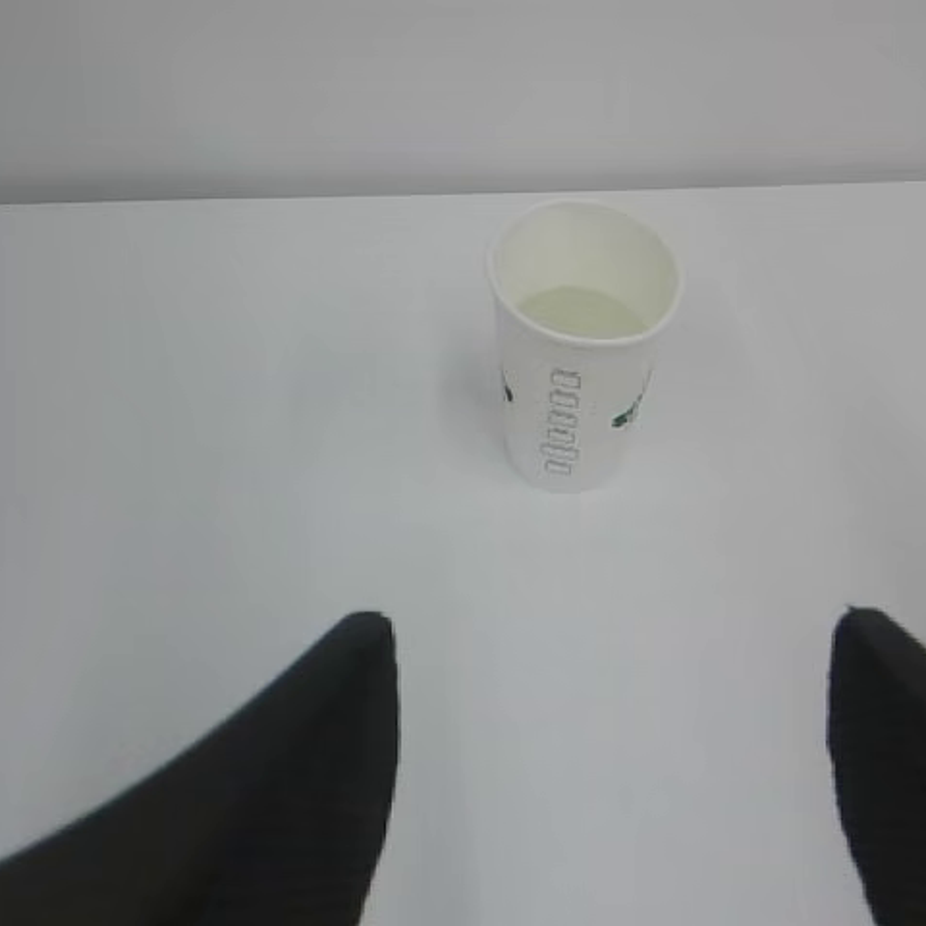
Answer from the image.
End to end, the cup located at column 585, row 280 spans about 12.9 cm.
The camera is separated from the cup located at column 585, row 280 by 41.4 cm.
